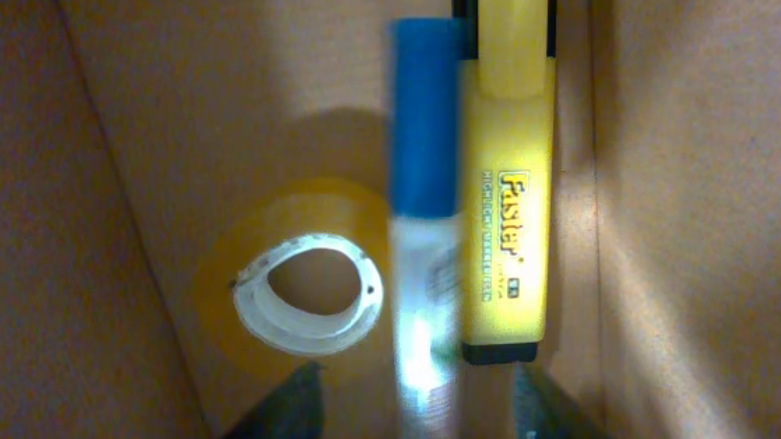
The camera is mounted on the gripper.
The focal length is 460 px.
Input: Does the tape roll lie on the left-hand or right-hand side of the gripper?
Output: Left
Input: Guess how far the tape roll is from the lens.
Output: 124 mm
